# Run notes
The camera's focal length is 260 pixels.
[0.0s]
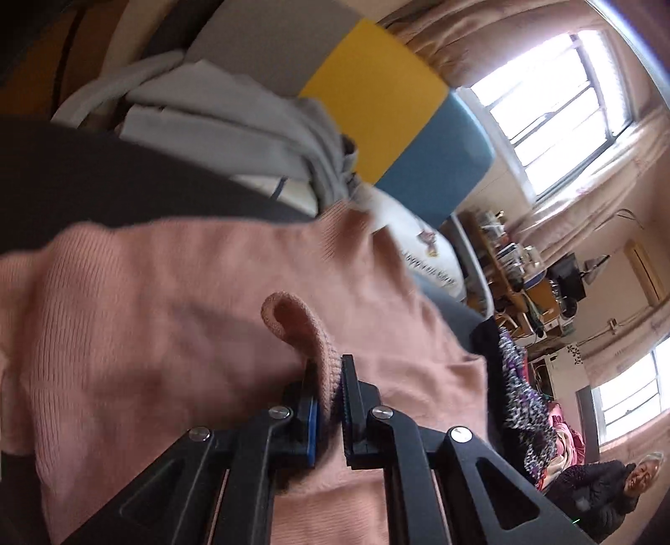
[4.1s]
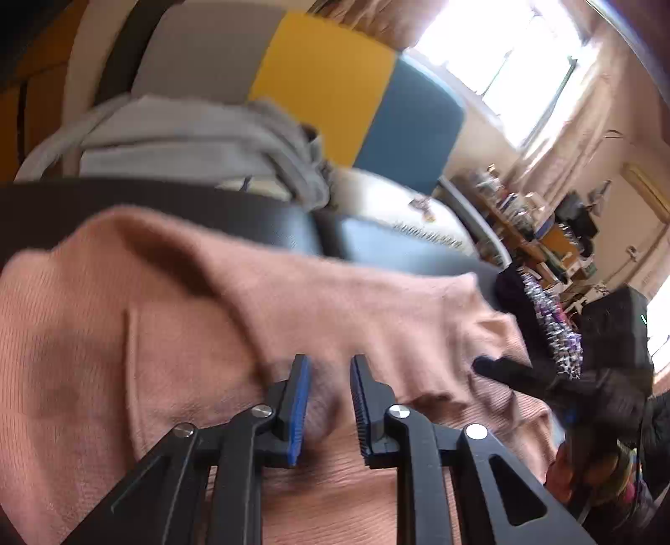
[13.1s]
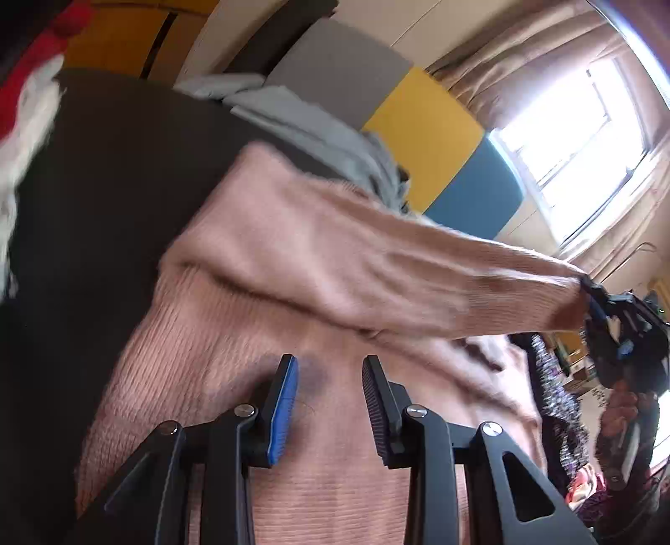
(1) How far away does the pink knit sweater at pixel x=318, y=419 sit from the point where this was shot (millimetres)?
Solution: 119 millimeters.
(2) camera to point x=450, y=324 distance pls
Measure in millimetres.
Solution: 181 millimeters.
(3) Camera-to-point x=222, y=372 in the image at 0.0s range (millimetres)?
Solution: 153 millimeters.
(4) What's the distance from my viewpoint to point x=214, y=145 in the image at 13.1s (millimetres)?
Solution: 238 millimeters.
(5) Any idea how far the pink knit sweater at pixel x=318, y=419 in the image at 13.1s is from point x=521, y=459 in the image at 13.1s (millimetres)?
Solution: 96 millimeters.
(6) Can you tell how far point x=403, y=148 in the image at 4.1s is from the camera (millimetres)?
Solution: 726 millimeters.
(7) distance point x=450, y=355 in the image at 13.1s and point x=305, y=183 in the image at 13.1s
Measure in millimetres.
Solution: 202 millimeters.
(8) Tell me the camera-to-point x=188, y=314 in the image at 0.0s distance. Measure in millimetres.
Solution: 157 millimeters.
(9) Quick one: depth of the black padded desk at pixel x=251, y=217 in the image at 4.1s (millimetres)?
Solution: 240 millimeters.
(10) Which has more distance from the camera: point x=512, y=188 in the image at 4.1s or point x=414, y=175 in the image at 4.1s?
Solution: Point x=512, y=188 in the image at 4.1s.
